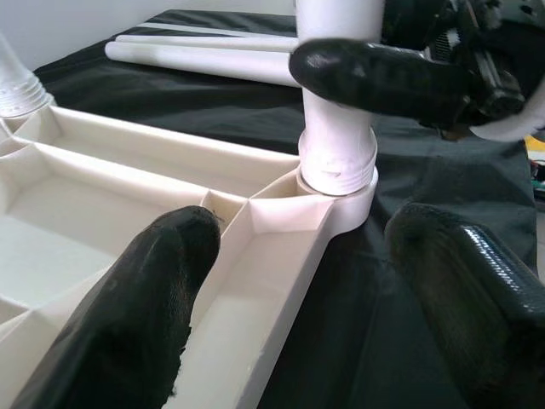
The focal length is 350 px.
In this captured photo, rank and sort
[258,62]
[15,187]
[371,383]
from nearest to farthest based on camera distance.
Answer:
[371,383]
[15,187]
[258,62]

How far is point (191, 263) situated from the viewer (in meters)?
0.081

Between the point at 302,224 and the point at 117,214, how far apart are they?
0.136 m

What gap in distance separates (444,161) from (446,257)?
250 mm

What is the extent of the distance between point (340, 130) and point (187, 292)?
0.151 meters

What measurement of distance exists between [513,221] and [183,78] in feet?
1.201

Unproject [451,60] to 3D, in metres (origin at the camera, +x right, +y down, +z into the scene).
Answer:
(0.075, -0.060, 0.148)

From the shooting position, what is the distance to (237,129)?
13.01 inches

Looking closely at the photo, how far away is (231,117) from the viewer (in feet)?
1.142

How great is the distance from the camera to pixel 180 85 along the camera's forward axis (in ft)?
1.319

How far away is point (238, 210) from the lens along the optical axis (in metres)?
0.231

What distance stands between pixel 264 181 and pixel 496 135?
0.158m

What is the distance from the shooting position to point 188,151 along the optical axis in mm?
282

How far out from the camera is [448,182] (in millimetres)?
275

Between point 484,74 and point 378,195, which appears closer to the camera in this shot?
point 484,74

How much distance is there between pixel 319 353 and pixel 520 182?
21.4 cm

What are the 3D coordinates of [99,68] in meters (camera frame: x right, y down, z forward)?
(-0.241, -0.176, 0.462)

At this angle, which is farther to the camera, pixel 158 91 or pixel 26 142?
pixel 158 91

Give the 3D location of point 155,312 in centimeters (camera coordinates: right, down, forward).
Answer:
(-2.2, 2.0, 6.2)

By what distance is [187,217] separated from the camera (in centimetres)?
8.9

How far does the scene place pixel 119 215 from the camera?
24.9cm

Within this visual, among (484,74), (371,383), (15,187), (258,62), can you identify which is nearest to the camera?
(484,74)

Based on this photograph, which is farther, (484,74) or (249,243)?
(249,243)
